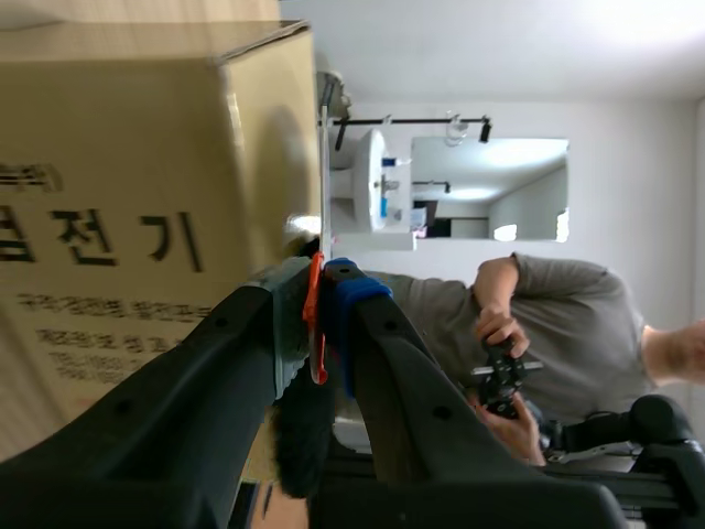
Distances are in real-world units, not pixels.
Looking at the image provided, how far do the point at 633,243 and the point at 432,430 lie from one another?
101.96 inches

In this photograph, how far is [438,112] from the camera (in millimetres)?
2357

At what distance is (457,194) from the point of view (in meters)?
2.660

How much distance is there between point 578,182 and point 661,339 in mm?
1572

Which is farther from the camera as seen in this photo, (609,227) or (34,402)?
(609,227)

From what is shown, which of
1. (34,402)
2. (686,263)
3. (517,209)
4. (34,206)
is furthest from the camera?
(517,209)

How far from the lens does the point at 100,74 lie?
3.96 inches

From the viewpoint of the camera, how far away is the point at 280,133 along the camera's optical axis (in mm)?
144

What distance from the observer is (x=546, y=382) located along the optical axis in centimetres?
93.8

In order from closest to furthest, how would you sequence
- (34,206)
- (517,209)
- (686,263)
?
(34,206) → (686,263) → (517,209)

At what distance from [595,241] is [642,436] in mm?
1660

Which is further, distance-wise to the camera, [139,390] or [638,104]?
[638,104]

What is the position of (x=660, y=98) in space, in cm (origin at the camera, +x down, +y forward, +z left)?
(-82.7, 215.2, -152.7)

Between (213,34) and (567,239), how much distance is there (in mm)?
2436

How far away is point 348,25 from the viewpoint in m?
1.655

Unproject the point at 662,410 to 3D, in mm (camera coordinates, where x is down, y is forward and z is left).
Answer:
(293, 836, -597)

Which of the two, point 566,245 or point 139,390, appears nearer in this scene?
point 139,390

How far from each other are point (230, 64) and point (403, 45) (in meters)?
1.899

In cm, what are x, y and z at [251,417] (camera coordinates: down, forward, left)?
(3.3, 9.1, 2.3)

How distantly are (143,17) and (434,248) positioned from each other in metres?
2.239

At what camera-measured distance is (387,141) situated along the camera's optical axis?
2.401 meters

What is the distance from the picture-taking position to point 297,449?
0.161m

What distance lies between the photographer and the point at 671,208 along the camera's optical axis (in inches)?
86.06
